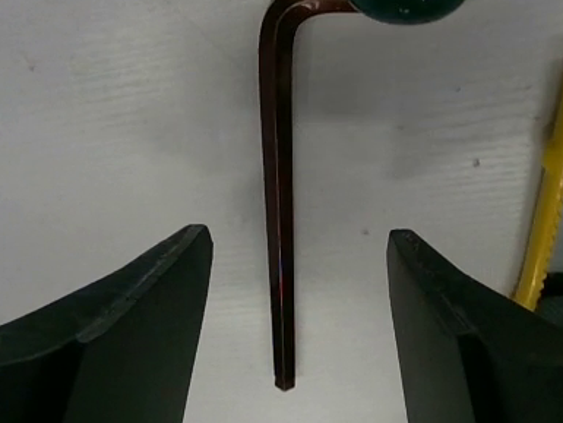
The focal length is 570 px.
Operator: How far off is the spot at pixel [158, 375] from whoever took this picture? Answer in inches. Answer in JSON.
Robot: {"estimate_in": 4.4}
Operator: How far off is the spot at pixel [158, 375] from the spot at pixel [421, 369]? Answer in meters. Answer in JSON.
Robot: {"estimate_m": 0.049}
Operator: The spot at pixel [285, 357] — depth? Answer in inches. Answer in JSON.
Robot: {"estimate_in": 8.5}
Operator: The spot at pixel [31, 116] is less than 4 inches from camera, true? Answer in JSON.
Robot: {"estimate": false}
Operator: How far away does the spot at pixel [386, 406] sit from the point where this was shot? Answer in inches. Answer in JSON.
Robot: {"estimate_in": 9.4}
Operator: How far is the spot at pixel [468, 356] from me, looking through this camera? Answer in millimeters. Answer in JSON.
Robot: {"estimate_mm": 72}
